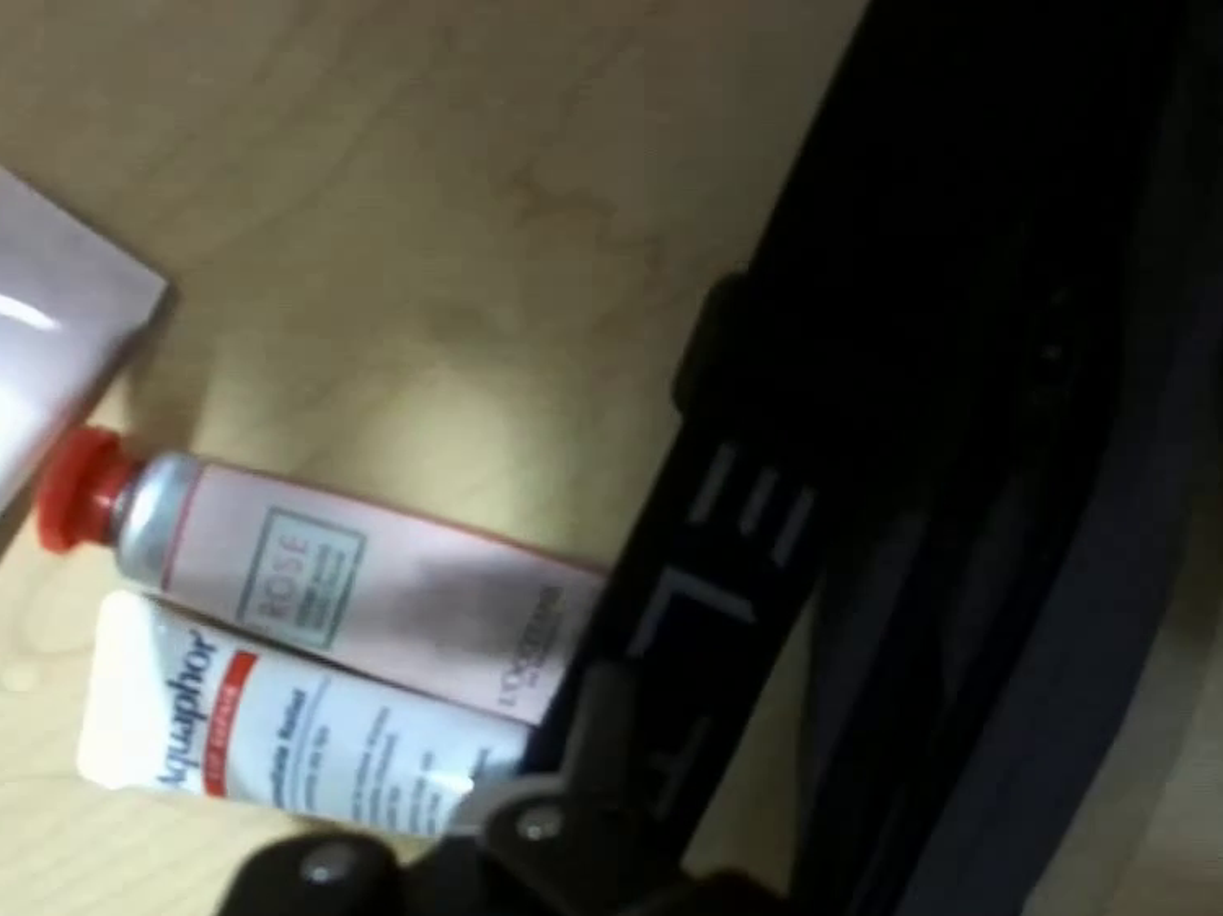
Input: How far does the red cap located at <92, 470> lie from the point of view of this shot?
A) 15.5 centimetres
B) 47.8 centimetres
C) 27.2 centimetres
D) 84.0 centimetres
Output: A
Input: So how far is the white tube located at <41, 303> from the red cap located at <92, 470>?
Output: 2.3 centimetres
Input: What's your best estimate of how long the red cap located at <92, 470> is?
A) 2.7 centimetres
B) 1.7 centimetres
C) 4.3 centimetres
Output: B
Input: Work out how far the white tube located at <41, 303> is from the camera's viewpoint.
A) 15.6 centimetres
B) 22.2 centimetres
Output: A
